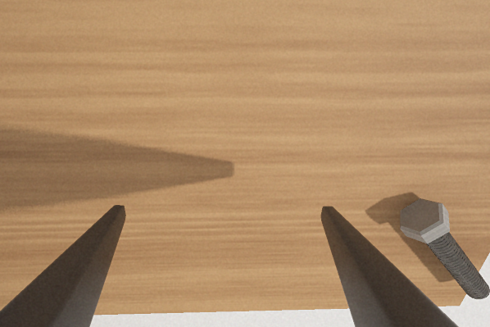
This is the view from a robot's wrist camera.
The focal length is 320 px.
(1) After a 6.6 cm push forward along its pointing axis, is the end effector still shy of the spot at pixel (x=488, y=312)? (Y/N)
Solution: N.
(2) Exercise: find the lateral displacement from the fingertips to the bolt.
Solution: 7.7 cm right or so.
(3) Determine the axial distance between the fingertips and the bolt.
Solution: Around 1.2 cm forward.
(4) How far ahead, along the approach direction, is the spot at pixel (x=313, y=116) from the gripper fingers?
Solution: About 2.6 cm, forward only.
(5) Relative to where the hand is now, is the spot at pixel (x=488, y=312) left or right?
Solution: I'm going with right.
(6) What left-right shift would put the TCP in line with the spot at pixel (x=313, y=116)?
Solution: It's 3.1 cm right.
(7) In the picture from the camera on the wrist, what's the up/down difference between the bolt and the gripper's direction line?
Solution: That's 1.8 cm down, gripper frame.
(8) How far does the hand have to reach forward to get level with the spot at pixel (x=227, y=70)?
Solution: Roughly 2.6 cm ahead of the tips.
